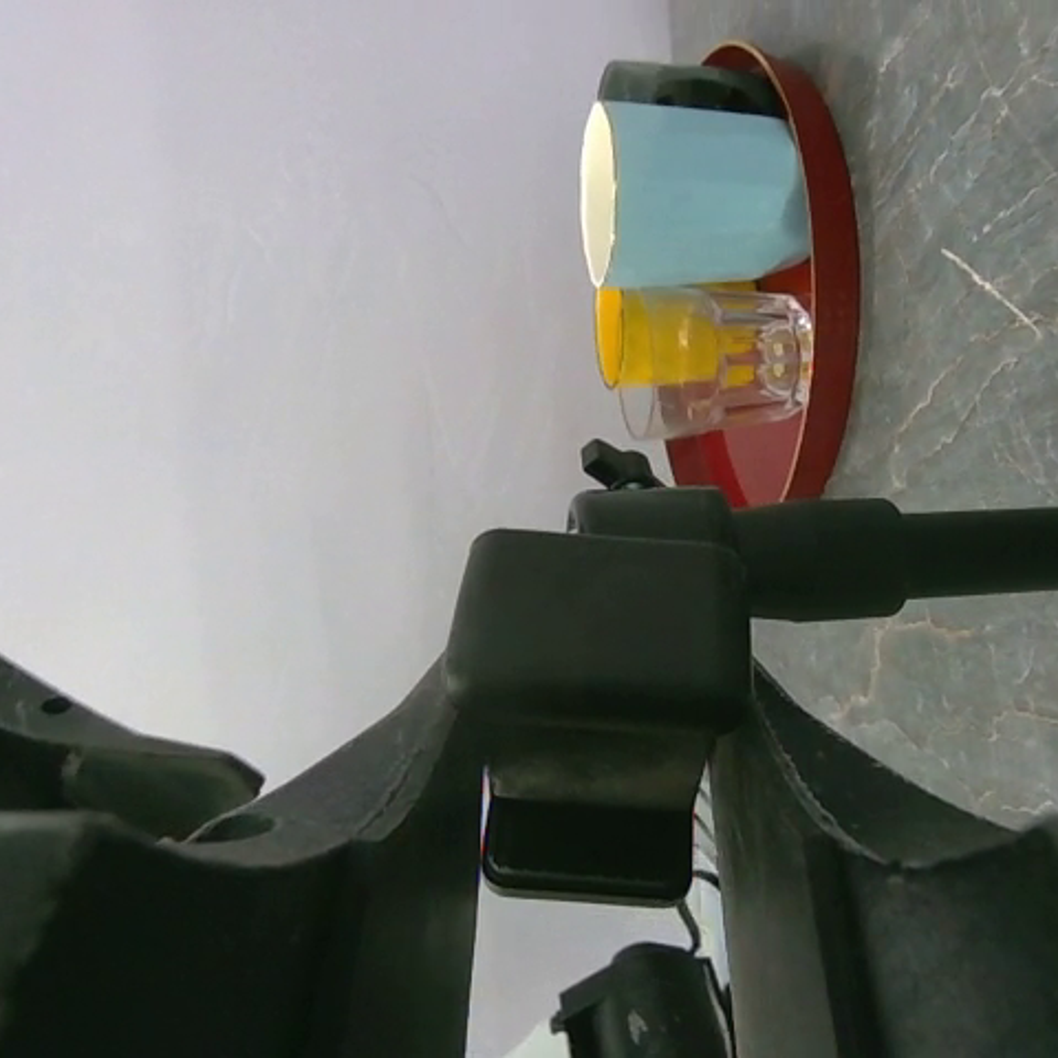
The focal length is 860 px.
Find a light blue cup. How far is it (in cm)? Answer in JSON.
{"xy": [693, 192], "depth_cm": 38.1}
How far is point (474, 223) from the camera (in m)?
0.704
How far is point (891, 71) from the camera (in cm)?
36.1
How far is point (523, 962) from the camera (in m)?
0.739
